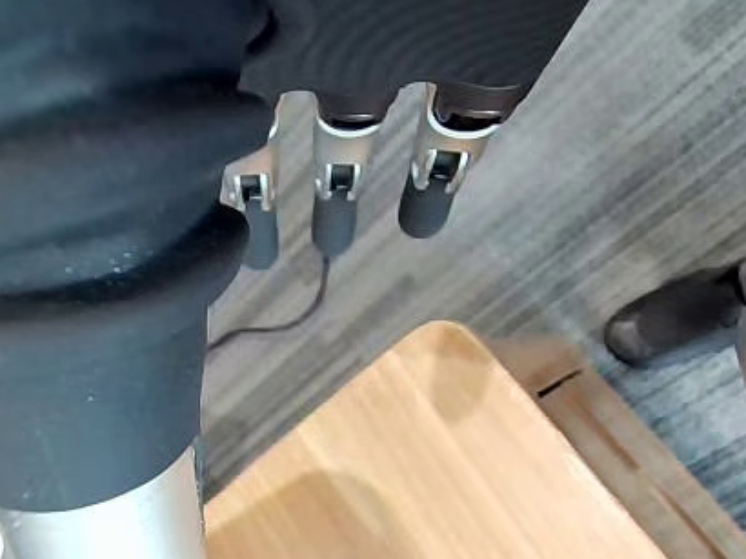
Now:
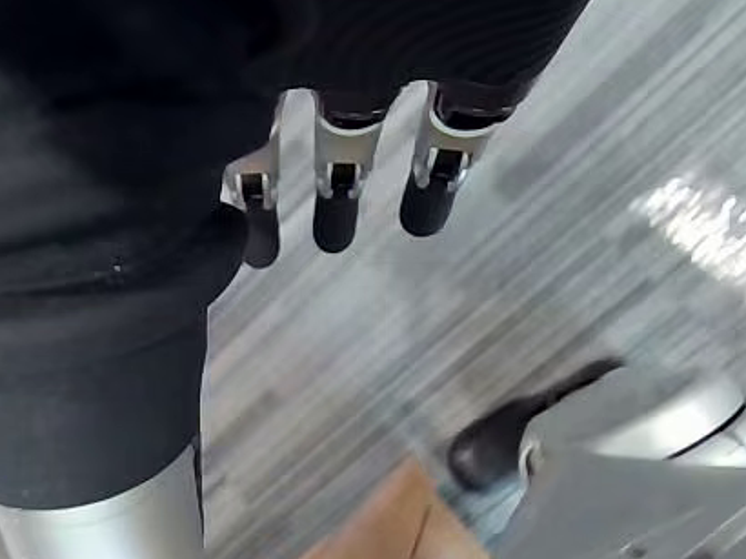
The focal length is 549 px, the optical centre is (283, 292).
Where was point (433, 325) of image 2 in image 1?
[598, 197]
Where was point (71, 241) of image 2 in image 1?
on the gripper
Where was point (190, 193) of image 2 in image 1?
on the gripper
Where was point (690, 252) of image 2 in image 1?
out of view
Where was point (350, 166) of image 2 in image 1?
on the gripper
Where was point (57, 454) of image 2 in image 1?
on the gripper
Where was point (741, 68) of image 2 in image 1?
out of view
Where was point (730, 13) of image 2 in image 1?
out of view
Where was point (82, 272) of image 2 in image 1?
on the gripper
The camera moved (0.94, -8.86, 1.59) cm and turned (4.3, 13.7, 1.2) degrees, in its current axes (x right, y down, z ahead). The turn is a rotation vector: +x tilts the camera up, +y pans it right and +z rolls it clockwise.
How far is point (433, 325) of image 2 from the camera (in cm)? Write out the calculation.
Same point in image 1: (598, 197)
Lens distortion: small
Corrected for the turn = (598, 197) rotated by (-4.3, -13.7, -1.2) degrees = (438, 242)
Parallax in y = 242 - 325 = -83 px
Pixels from centre = 242 - 292 = -50 px
Depth = (focal length × move down - pixels from centre × move ahead) / parallax = (549 × (-8.86) - (-50) × 1.59) / (-83) = (-4864.14 - (-79.5)) / (-83) = -4784.64 / (-83) = 57.6 cm
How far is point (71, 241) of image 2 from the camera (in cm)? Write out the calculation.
Same point in image 1: it moves with the camera, so can't triangulate
Estimated depth ≈ 5.4 cm
